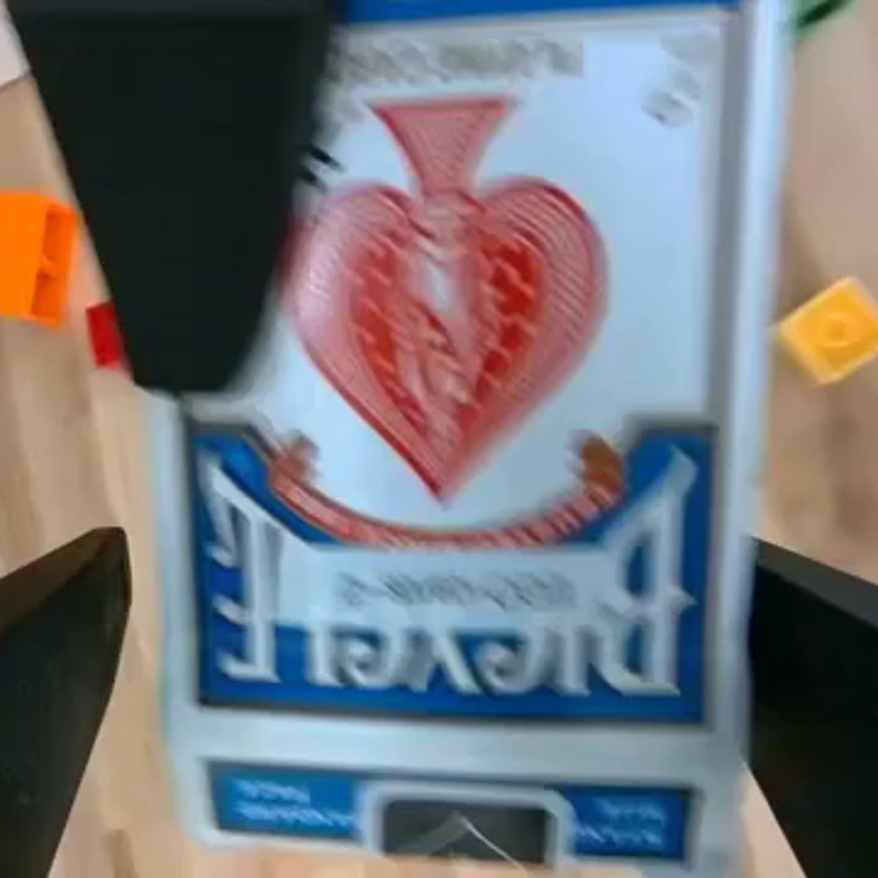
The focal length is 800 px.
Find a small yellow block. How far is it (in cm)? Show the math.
Position in the image: (840, 330)
Endpoints: (798, 359), (876, 305)
Apparent size = √((876 − 798)² + (359 − 305)²) = 95 px
Actual size ≈ 3.9 cm
Depth = focal length × actual size ÷ apparent size = 800 × 3.9 ÷ 95 = 32.8 cm
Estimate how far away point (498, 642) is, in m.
0.082
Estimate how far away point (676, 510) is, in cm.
7.9
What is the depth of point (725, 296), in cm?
7.5
